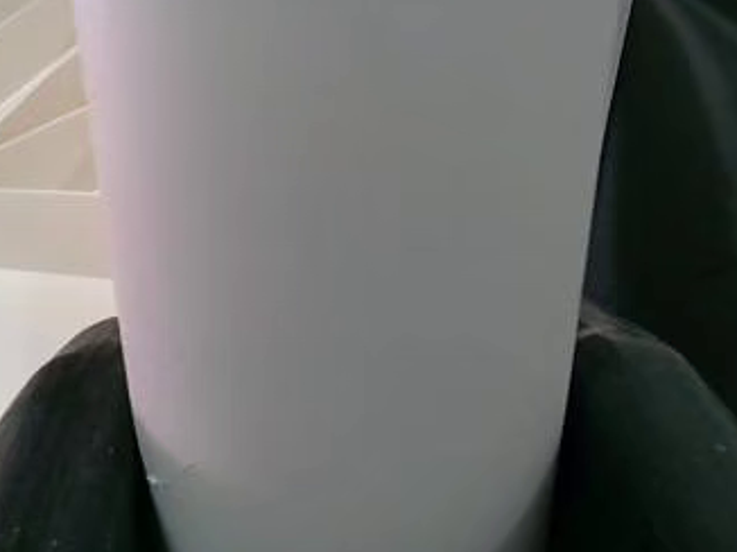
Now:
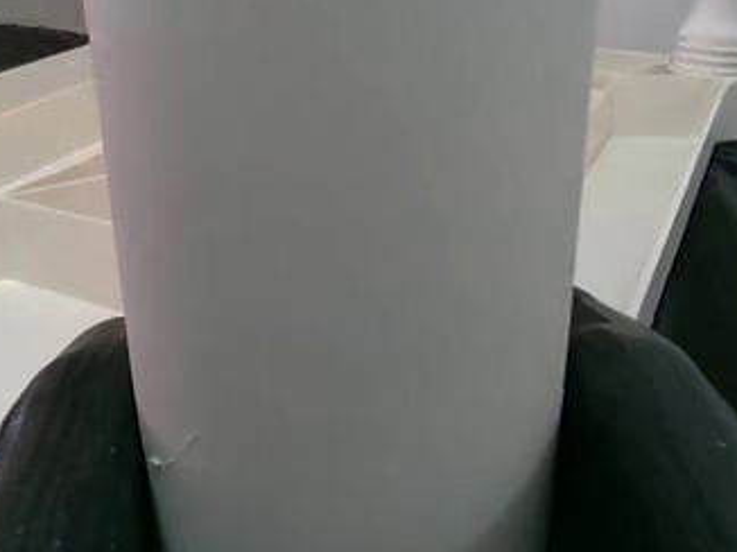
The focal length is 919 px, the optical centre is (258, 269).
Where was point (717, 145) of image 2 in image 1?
out of view
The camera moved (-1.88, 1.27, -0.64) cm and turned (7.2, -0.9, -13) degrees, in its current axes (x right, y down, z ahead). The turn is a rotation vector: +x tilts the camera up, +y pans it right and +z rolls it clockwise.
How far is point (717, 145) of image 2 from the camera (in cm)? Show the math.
Same point in image 1: out of view, so can't triangulate
Depth by eye ≈ 60.7 cm
